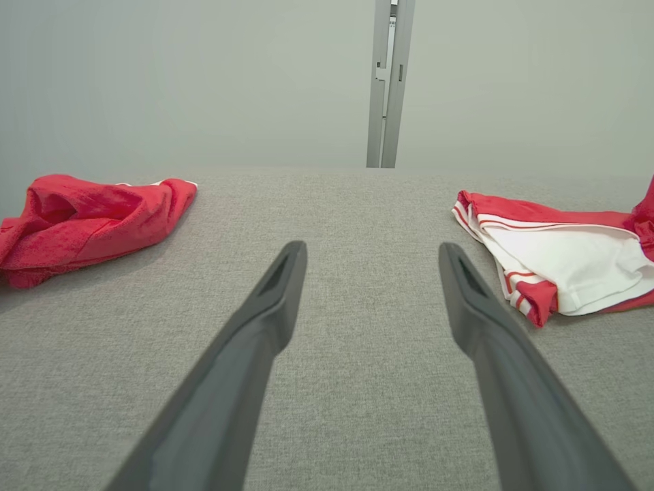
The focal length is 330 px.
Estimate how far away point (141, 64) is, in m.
0.69
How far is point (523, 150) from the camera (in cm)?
89.1
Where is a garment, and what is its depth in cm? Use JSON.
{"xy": [88, 222], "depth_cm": 26.2}
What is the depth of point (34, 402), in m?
0.20
